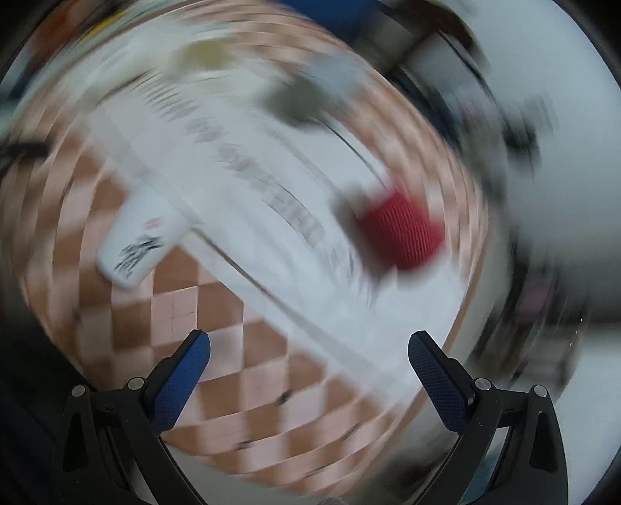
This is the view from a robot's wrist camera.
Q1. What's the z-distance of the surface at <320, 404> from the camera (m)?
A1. Its depth is about 0.254 meters.

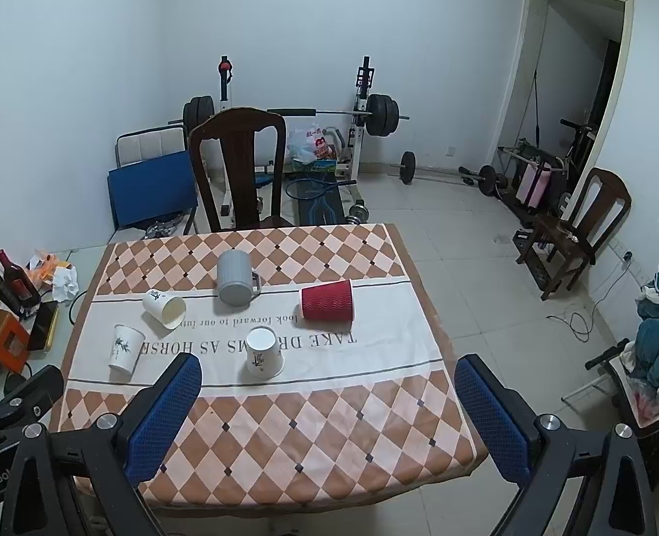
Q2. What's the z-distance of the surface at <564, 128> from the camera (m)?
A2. Its depth is about 2.411 meters.

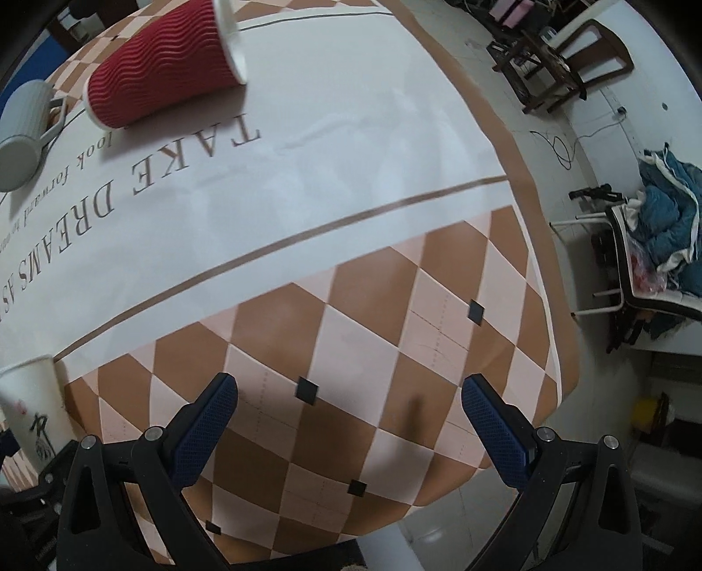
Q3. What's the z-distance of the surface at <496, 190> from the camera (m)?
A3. Its depth is about 0.169 meters.

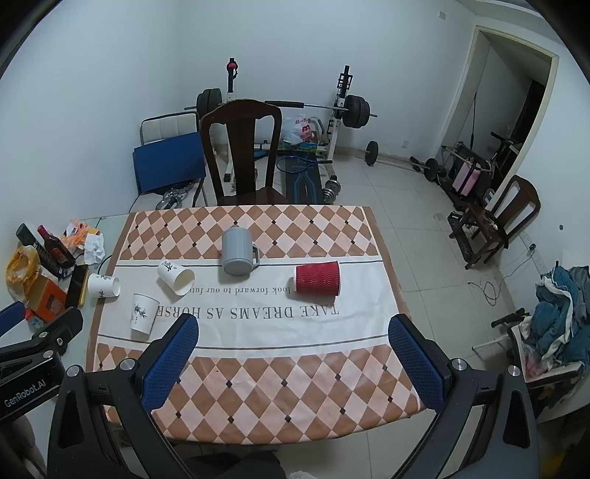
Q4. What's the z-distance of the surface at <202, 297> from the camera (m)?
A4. Its depth is about 0.516 meters.

